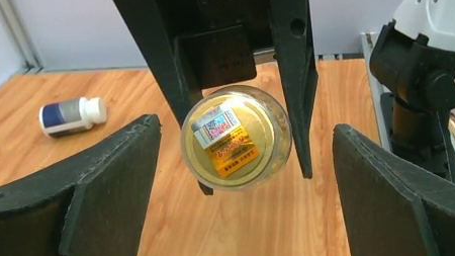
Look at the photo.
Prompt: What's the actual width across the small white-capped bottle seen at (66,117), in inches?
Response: Best guess: 1.9 inches.

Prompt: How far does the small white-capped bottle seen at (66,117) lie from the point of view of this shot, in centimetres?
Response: That's 58.5 centimetres.

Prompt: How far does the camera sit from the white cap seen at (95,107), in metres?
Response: It's roughly 0.601 metres from the lens.

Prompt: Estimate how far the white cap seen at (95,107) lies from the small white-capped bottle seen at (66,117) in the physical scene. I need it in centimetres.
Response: Just about 4.4 centimetres.

